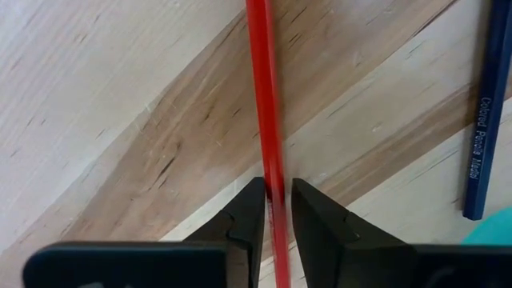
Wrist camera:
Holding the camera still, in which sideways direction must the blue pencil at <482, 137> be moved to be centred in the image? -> left
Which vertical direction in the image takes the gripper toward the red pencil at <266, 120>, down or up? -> up
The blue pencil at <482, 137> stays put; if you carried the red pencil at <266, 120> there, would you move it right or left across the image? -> right
